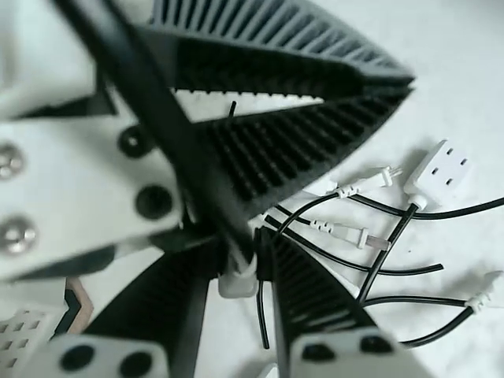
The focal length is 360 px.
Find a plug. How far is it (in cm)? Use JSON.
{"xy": [433, 184], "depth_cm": 26.0}
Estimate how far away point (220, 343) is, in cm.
22.3
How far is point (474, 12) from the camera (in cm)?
35.2
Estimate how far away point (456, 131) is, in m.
0.293
